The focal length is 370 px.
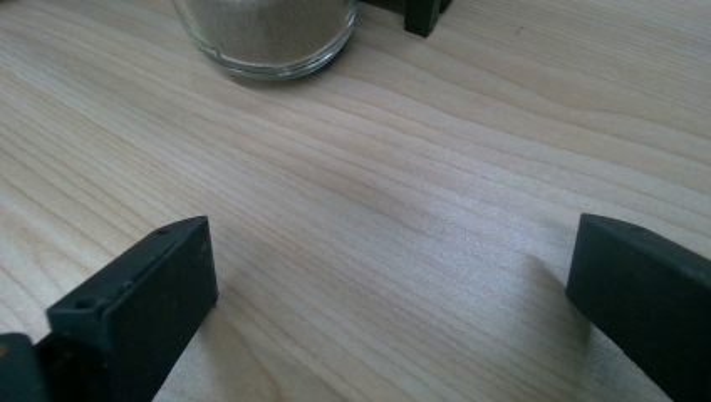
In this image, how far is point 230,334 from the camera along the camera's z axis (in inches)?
3.62

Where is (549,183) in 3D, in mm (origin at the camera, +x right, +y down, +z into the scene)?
(59, -5, 111)

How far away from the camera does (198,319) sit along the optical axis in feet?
0.24

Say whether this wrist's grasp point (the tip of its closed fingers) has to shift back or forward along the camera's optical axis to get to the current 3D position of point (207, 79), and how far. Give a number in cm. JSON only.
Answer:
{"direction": "forward", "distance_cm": 1.9}

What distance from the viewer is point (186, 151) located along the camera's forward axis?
0.385 ft

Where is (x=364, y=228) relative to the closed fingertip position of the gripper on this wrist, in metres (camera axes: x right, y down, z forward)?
(-0.006, 0.001, -0.008)

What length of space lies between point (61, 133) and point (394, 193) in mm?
113

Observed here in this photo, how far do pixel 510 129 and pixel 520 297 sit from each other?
5.5 cm

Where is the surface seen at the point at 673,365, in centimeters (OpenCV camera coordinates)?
(5.3, 2.8, 6.1)

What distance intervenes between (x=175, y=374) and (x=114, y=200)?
5.6 cm

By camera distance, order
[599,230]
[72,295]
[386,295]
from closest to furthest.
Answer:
[72,295]
[599,230]
[386,295]

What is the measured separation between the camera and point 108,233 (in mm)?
105

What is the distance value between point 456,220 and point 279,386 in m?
0.06

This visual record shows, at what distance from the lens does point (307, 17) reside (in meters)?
0.11

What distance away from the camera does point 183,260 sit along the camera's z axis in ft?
0.22

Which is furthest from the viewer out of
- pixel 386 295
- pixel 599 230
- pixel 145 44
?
pixel 145 44

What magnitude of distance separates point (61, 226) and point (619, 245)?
141 millimetres

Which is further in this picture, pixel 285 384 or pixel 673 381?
pixel 285 384

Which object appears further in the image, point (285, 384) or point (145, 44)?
point (145, 44)

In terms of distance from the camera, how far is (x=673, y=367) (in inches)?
2.38

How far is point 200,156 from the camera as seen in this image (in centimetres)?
11.6

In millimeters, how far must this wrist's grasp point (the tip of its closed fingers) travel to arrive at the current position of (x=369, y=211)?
8

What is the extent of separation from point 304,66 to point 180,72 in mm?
49

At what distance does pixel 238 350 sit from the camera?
9.0 centimetres

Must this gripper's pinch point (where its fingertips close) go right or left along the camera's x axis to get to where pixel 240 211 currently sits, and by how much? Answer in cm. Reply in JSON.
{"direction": "left", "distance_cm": 4.3}

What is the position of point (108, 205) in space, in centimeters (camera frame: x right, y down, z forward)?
(-7.4, 0.1, 10.9)

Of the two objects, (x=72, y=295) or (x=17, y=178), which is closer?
(x=72, y=295)
